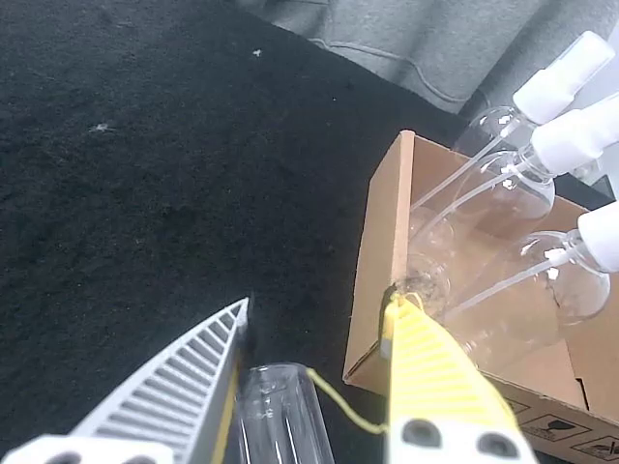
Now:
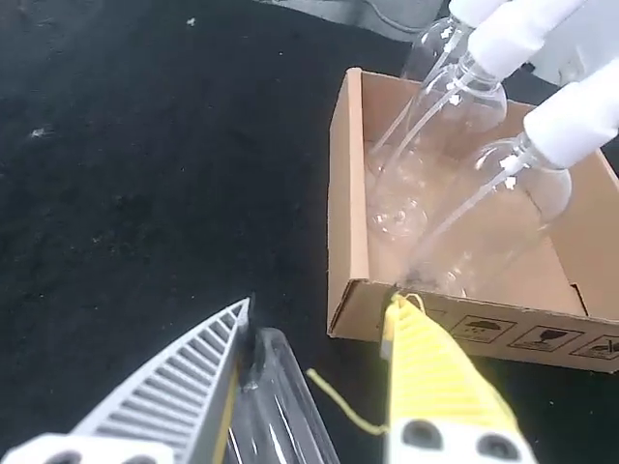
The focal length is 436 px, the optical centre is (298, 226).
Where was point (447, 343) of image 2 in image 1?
on the gripper
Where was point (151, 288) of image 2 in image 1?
[182, 299]
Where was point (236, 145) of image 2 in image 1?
[281, 177]
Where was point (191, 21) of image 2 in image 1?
[257, 52]
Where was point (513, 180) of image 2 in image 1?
[555, 271]
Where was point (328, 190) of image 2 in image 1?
[360, 238]
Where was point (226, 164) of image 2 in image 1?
[269, 194]
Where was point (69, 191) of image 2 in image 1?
[120, 190]
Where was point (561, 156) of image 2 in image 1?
[608, 260]
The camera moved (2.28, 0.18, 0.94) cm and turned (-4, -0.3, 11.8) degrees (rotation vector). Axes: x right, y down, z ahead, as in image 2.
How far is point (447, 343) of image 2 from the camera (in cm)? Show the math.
In image 1: it moves with the camera, so can't triangulate
Depth ≈ 10.7 cm
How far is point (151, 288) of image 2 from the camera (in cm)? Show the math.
In image 1: (182, 299)
Lens distortion: small
With the camera's turn undone = (182, 299) rotated by (4, 0.3, -11.8) degrees = (200, 290)
Disparity in x = 200 − 151 = 49 px
Pixels from centre = 200 − 298 = -98 px
Depth = (focal length × move right − pixels from centre × move ahead) ÷ disparity = (436 × 2.28 − (-98) × 0.94) ÷ 49 = (994.08 − (-92.12)) ÷ 49 = 1086.2 ÷ 49 = 22.2 cm
